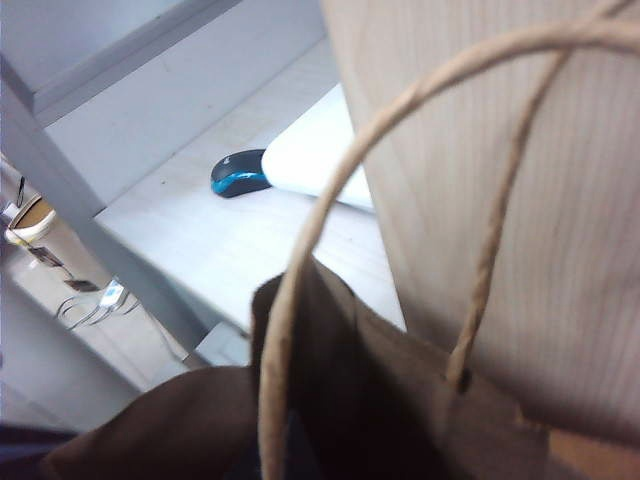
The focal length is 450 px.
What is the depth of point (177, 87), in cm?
64.1
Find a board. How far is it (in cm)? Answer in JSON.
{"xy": [541, 200], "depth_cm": 10.6}
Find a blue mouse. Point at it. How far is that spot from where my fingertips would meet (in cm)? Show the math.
Where the fingertips would meet: pixel (283, 415), depth ≈ 9.6 cm
Blue mouse: pixel (240, 175), depth ≈ 53.5 cm
Ahead = object depth - fingertip depth = 53.5 - 9.6 = 43.9 cm
Right of the fingertips ≈ -9.2 cm
Down from the fingertips ≈ -11.1 cm
Total distance = √(ahead² + right² + down²) = √(43.9² + (-9.2)² + (-11.1)²) = 46.2 cm
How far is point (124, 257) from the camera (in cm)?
66.0
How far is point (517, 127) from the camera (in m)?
0.097
